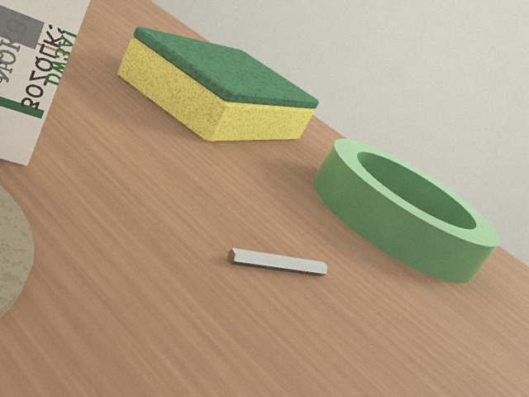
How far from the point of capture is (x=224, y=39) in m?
3.22

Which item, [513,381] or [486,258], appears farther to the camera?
[486,258]

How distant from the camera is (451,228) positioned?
0.29 meters

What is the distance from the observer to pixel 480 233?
1.030 feet

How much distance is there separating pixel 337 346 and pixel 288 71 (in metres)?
3.11

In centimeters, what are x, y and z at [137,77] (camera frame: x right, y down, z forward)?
(-6.8, -6.5, 31.9)

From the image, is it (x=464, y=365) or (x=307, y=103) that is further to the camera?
(x=307, y=103)

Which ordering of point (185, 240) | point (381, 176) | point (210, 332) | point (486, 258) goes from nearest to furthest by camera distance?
1. point (210, 332)
2. point (185, 240)
3. point (486, 258)
4. point (381, 176)

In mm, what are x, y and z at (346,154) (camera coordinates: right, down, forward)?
(45, -24, 323)

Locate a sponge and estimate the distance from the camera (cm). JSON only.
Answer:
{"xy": [215, 88], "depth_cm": 29.5}

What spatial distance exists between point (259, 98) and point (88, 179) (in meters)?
0.13

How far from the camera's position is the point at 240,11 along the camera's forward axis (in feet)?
10.38

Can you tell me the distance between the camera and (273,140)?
1.202 feet

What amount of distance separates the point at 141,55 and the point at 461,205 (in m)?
0.20

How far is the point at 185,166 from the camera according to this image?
0.867 ft

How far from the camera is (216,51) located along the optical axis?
0.36 meters

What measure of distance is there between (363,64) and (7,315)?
3.14 meters

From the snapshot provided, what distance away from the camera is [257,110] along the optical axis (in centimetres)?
32.4
